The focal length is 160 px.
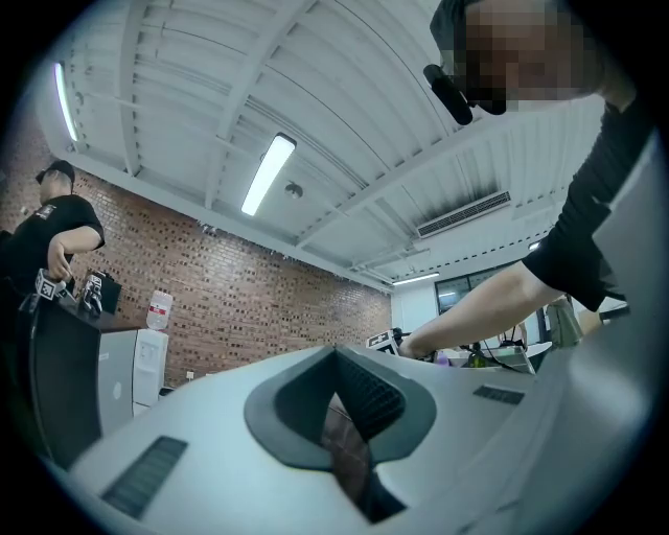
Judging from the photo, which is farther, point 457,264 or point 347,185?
point 457,264

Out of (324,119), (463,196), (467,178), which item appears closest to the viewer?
(324,119)

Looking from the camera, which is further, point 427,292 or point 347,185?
point 427,292

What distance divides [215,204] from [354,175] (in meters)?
2.857

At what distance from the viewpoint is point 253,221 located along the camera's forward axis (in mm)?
3215

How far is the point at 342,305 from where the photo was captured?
4.364 metres

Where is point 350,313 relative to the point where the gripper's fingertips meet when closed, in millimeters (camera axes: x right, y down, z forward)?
(326, 1431, 4389)

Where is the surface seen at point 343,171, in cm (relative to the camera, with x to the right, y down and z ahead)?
(6.2, -144.3, 225.4)

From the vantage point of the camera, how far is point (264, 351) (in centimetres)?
267.4

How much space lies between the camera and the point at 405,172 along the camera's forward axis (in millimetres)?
1961

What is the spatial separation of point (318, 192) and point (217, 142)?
69.30 inches

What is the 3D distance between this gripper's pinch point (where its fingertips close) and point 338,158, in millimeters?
2527

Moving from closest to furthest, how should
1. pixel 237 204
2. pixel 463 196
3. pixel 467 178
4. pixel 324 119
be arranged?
pixel 324 119, pixel 467 178, pixel 463 196, pixel 237 204

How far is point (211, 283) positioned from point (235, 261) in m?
0.621

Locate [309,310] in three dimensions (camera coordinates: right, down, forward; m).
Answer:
(-0.703, 1.128, 3.629)

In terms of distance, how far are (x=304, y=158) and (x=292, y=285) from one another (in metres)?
2.592

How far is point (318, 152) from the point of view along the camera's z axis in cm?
196.5

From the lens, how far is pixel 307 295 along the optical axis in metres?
3.704

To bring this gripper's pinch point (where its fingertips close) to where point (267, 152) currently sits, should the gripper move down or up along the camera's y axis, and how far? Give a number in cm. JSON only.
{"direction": "up", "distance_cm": 134.6}

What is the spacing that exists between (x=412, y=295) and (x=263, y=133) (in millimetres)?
5909

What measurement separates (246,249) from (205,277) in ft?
3.204

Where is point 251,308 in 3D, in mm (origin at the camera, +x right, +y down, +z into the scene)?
(-1698, 871, 2740)

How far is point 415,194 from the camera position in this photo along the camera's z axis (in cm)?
250.5

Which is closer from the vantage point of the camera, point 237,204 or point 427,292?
point 237,204

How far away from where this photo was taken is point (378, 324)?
5293mm

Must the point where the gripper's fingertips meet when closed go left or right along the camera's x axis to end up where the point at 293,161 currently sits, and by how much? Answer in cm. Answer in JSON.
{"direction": "left", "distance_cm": 71.3}

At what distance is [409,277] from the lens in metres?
5.300
